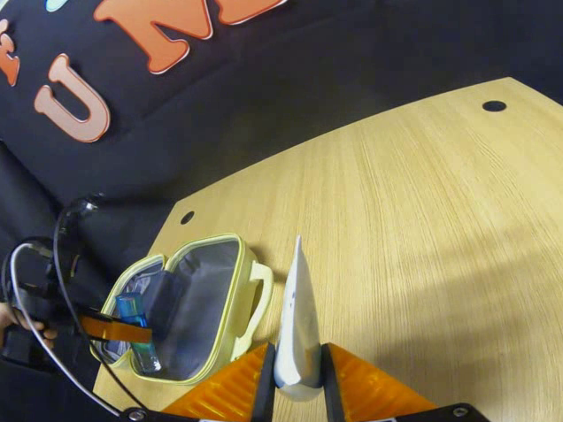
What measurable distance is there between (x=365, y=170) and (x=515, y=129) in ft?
1.045

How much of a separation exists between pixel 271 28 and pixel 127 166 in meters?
0.625

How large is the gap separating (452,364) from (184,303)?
46.3 centimetres

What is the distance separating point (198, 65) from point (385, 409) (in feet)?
2.261

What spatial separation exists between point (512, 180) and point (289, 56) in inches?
19.58

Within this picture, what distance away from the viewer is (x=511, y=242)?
0.257 meters

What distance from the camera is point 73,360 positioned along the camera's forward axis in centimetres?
63.6

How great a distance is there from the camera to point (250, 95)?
1.999 ft

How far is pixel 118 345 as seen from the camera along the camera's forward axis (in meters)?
0.459

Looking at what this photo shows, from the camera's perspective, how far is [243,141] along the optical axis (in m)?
0.722

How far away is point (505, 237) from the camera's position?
267mm

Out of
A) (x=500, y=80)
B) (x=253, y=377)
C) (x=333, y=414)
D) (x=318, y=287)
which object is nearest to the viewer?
(x=333, y=414)

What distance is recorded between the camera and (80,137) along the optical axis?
27.32 inches

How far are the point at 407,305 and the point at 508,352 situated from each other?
0.139 m

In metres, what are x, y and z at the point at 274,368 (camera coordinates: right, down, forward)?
(-0.003, 0.078, 0.108)

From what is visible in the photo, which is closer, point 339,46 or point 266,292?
point 266,292

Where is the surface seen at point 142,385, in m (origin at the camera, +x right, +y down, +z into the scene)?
(-0.271, 0.371, 0.399)

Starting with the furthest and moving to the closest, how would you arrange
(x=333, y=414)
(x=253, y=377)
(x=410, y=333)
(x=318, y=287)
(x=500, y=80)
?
1. (x=500, y=80)
2. (x=318, y=287)
3. (x=410, y=333)
4. (x=253, y=377)
5. (x=333, y=414)

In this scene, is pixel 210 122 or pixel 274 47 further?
pixel 210 122

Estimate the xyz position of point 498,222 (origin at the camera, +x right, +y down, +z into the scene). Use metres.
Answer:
(0.276, 0.012, 0.286)

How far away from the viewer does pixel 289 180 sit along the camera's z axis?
65.2 cm

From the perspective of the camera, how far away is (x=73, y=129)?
0.667 m

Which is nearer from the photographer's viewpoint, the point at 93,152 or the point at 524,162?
the point at 524,162
